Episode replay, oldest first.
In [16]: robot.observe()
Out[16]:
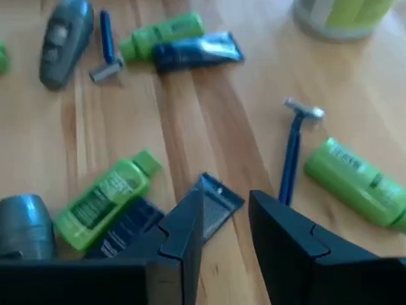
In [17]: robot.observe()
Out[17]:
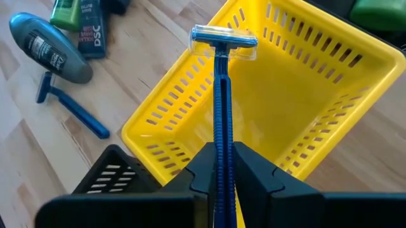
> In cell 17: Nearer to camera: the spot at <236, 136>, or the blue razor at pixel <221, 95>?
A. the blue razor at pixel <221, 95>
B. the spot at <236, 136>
A. the blue razor at pixel <221, 95>
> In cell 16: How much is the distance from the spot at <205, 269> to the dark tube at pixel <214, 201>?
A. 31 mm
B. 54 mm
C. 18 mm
B. 54 mm
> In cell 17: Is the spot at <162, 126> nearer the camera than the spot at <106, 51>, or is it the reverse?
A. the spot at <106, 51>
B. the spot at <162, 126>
B. the spot at <162, 126>
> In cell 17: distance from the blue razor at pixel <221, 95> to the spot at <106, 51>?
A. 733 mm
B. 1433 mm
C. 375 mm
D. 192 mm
D. 192 mm
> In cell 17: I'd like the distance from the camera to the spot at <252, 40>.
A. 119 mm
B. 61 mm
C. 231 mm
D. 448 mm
A. 119 mm
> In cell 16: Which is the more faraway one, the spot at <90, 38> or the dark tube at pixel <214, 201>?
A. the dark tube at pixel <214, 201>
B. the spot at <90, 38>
B. the spot at <90, 38>
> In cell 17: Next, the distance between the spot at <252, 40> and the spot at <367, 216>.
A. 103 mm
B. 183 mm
A. 103 mm
